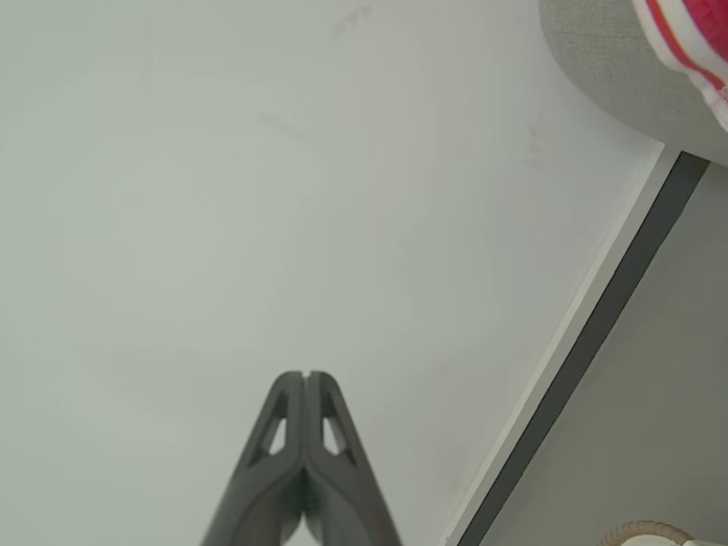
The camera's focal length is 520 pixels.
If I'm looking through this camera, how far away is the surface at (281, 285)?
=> 614 millimetres.
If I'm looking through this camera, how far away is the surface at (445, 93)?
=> 566 millimetres.
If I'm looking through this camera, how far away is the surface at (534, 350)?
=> 719 millimetres.
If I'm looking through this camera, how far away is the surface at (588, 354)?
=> 727 millimetres.
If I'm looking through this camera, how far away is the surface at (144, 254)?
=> 569 millimetres.
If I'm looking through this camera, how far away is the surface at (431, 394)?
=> 718 millimetres.
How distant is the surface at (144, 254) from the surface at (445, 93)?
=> 367 millimetres.
